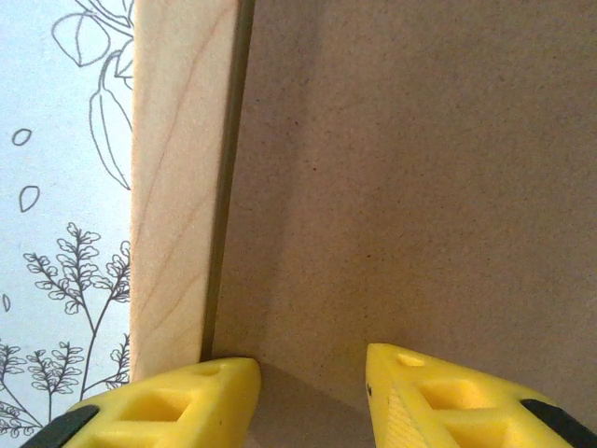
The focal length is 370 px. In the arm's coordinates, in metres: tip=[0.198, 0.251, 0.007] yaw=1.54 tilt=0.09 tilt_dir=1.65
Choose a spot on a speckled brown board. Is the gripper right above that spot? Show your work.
Speckled brown board: at (413, 210)
Spot straight below the gripper: (305, 362)
Error right in the picture ≈ 0.024 m
Error up in the picture ≈ 0.042 m
Picture right, in the arm's axes = (cos(yaw), sin(yaw)) = (cos(1.54), sin(1.54)) = (0.031, 1.000)
Picture up, in the arm's axes = (-sin(yaw), cos(yaw)) = (-1.000, 0.031)
Move = error right · picture right + error up · picture up = 0.024 · (0.031, 1.000) + 0.042 · (-1.000, 0.031) = (-0.041, 0.025) m
Goal = tip + move = (0.198, 0.251) + (-0.041, 0.025) = (0.157, 0.276) m
Distance to move = √((-0.041)² + 0.025²) = 0.048 m
Lined up (within 0.02 m)? 0.048 ≥ 0.02, so no
